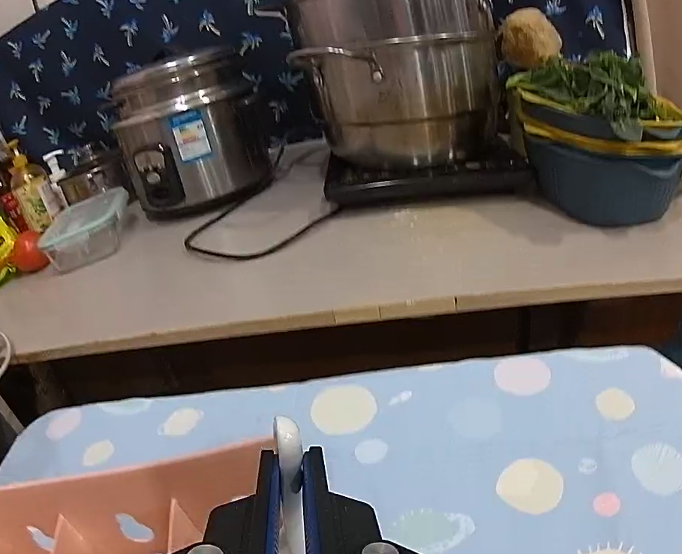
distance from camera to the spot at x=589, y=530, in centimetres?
23.2

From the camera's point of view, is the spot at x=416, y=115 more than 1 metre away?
No

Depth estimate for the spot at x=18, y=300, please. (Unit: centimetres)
62.5

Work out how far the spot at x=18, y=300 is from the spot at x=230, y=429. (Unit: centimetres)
51.0

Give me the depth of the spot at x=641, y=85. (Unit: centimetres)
41.7

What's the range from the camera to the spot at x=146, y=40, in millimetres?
835

